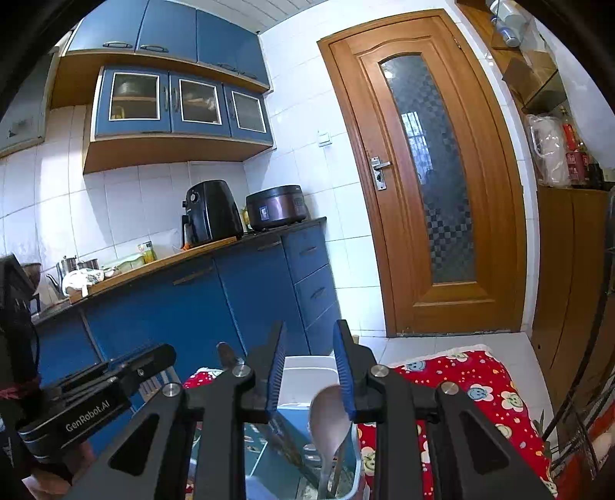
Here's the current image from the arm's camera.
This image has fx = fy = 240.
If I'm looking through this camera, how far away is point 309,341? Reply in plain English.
Roughly 1.180 m.
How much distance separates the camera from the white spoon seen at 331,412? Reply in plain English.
It's about 0.124 m away.
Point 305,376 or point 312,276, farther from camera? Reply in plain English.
Point 312,276, I'd say.
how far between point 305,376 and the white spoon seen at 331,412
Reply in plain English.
That's roughly 0.190 m.
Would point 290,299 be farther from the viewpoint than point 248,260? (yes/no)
yes
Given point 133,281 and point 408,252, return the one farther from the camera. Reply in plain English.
It's point 408,252.
